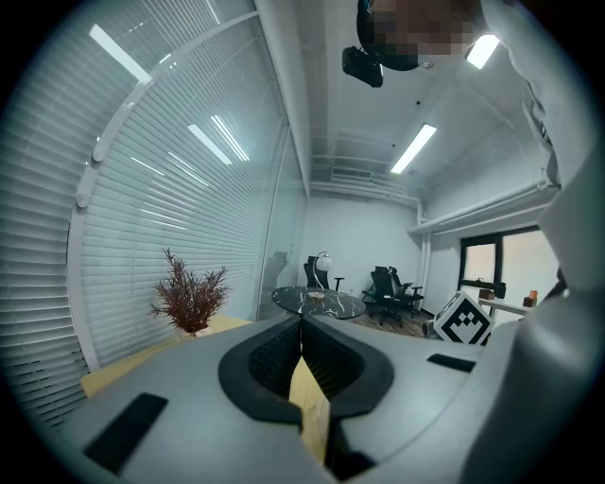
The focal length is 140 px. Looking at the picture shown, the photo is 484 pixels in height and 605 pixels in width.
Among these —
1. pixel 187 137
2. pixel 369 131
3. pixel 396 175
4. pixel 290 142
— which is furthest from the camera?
pixel 396 175

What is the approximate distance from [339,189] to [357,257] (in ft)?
5.532

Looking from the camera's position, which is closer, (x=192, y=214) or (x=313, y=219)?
(x=192, y=214)

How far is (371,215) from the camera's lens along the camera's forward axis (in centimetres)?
338.0

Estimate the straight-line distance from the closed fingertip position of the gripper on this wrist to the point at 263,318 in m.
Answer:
1.378

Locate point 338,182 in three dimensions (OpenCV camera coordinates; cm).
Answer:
(88.3, -139.7, 313.0)

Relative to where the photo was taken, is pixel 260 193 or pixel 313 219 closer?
pixel 260 193

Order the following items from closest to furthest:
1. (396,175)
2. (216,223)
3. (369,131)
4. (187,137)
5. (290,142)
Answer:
(187,137)
(216,223)
(290,142)
(369,131)
(396,175)

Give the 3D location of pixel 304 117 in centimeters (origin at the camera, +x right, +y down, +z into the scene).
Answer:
(6.0, -195.3, 180.9)

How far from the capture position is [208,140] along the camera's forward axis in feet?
1.441

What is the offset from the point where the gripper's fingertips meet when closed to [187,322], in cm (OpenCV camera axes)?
(-30.2, 15.5, 17.5)

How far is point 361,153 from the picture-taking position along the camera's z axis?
2.730 meters

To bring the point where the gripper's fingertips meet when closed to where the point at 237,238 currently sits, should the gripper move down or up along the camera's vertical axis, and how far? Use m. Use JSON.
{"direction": "up", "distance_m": 0.076}

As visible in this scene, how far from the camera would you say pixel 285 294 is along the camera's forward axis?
1150 millimetres

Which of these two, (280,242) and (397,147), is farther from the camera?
(397,147)

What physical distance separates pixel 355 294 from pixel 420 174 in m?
3.300

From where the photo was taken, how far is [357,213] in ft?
11.214

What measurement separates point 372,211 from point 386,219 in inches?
16.21

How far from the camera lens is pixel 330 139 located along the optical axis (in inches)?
99.28

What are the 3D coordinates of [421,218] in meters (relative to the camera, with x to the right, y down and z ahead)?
(2.891, -0.576, 2.828)

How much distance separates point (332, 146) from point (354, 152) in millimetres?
541

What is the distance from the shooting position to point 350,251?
10.882ft

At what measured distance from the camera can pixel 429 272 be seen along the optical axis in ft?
8.929

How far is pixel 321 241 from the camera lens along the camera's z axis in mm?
3379

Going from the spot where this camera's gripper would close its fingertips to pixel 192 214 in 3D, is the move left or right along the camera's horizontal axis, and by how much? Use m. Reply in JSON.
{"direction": "left", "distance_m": 0.409}

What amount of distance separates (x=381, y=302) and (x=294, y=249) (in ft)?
6.666

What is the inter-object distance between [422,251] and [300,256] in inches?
118.75
